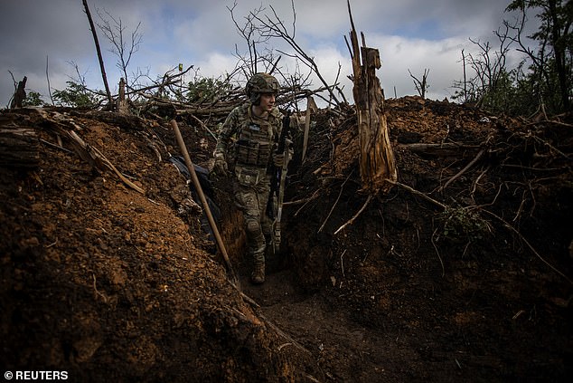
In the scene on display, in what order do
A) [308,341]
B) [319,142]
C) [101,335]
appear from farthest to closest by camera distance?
[319,142]
[308,341]
[101,335]

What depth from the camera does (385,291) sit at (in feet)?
10.3

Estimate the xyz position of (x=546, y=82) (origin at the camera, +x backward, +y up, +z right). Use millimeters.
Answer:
(-6457, 2298, 5505)

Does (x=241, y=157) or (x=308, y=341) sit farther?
(x=241, y=157)

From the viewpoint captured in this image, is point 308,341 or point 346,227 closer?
point 308,341

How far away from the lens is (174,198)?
3242mm

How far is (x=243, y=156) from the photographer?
4.00 m

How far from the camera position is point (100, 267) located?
182 cm

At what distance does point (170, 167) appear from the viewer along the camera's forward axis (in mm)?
3711

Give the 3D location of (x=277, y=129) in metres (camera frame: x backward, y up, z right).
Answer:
(-4.15, 0.85, -0.12)

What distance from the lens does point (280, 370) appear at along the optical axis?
2.08 metres

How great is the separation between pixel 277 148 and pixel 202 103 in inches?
98.7

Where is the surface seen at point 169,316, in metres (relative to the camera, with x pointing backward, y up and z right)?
(-1.85, -0.76, -0.71)

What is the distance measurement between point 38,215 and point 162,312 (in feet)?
3.19

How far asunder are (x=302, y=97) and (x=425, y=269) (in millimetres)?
3799

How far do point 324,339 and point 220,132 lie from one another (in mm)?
2757

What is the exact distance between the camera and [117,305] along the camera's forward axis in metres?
1.73

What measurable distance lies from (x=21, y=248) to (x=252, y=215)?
2638 mm

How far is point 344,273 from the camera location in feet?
11.2

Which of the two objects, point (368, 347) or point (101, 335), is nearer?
point (101, 335)

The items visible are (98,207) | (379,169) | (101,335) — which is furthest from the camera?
(379,169)

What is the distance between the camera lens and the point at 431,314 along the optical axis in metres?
2.87

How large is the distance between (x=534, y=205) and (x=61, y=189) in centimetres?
400
